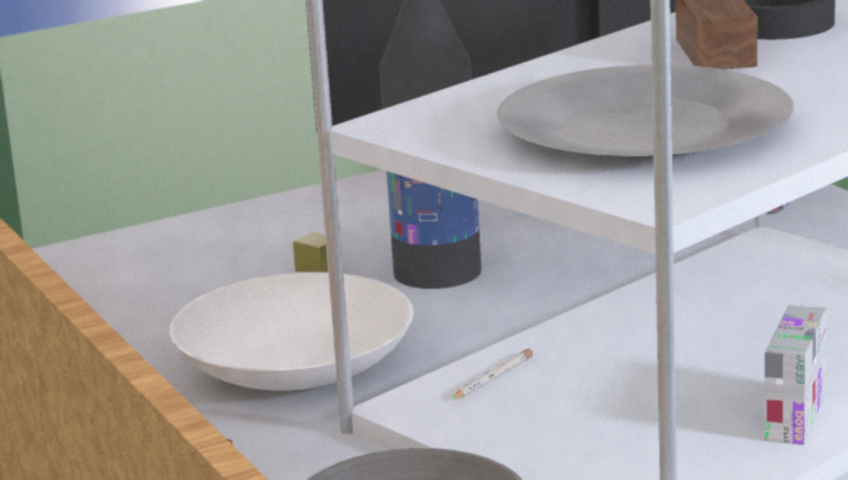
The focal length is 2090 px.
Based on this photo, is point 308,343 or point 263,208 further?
point 263,208

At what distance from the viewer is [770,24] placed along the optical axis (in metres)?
1.573

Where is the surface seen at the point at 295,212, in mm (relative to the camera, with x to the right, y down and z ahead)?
(-120, -26, 1954)

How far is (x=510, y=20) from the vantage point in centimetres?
191.8

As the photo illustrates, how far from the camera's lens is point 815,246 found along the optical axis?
1757 millimetres

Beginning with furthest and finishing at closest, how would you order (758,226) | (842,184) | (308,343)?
(842,184)
(758,226)
(308,343)

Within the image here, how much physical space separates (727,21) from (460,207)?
33.3cm

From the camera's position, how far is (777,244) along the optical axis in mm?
1766

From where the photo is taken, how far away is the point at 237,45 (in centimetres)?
566.7

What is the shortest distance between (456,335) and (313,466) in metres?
0.238

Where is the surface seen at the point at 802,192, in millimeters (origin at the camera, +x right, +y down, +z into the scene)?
(237, -30, 1310)

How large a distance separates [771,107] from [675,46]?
0.204m

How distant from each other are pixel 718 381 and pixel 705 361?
0.118ft

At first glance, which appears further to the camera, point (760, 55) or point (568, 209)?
point (760, 55)

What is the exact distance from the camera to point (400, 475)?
4.529ft

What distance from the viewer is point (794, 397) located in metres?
1.412

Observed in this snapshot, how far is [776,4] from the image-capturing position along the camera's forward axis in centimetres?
165.1

